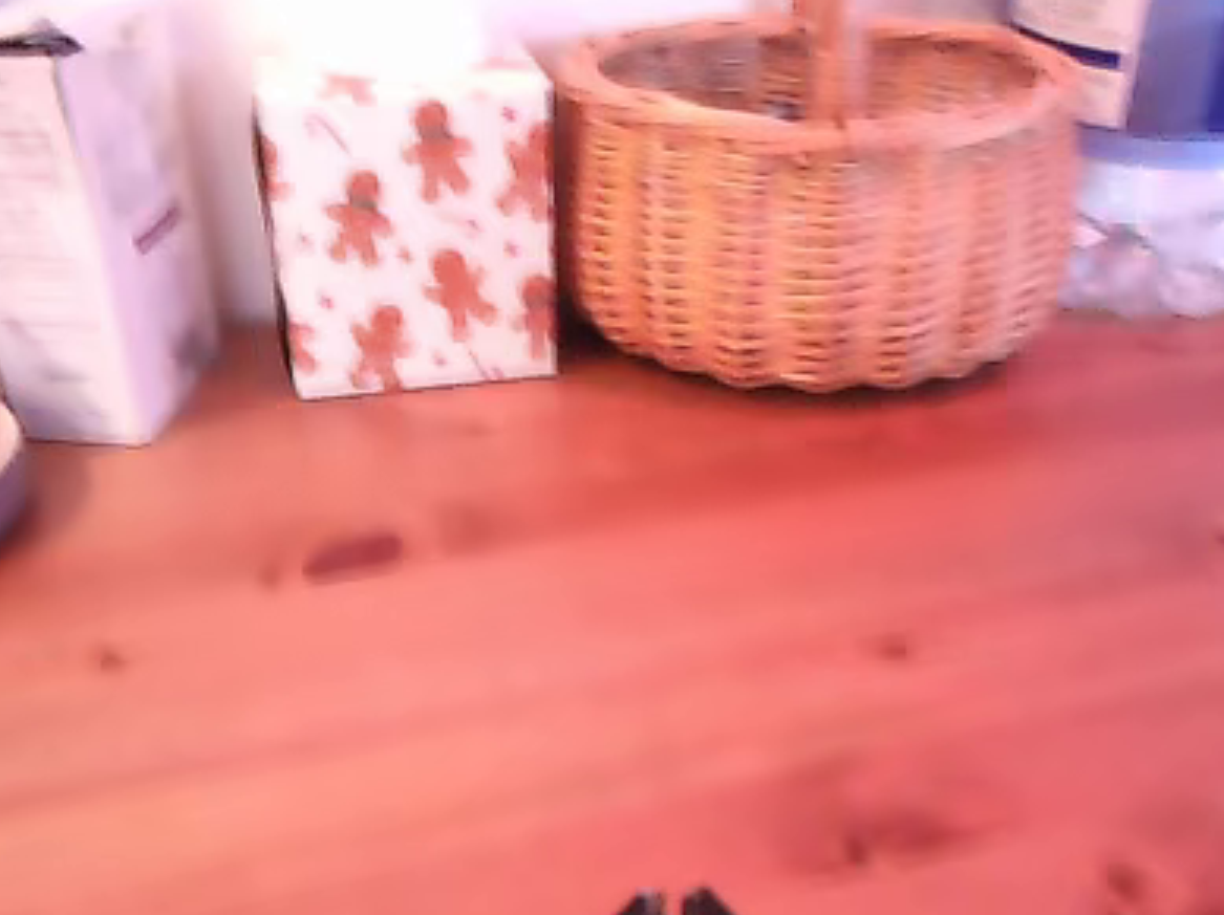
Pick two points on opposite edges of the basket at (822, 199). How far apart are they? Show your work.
Real span: about 22.0 cm
Edges: (607, 339), (1006, 32)
Span in the image = sqrt((1006 - 607)^2 + (339 - 32)^2) = 503 px
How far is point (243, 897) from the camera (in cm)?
36.5
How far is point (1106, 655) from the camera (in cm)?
45.2
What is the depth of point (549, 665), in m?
0.45
